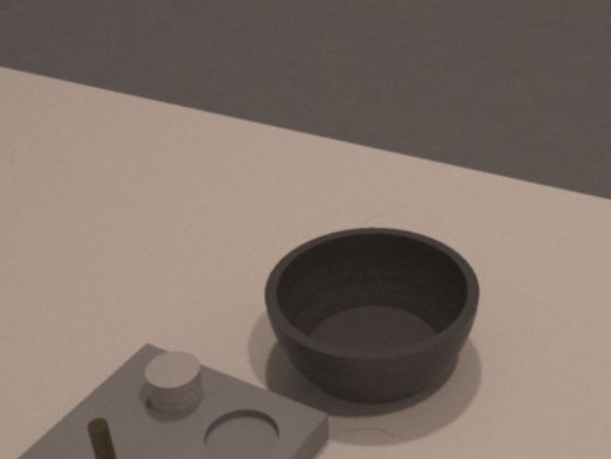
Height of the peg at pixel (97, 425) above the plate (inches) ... 0.9
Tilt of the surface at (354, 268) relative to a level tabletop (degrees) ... 72
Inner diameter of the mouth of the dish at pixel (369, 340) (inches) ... 2.6
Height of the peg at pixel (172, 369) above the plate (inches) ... 0.5
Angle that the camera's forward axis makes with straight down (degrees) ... 56
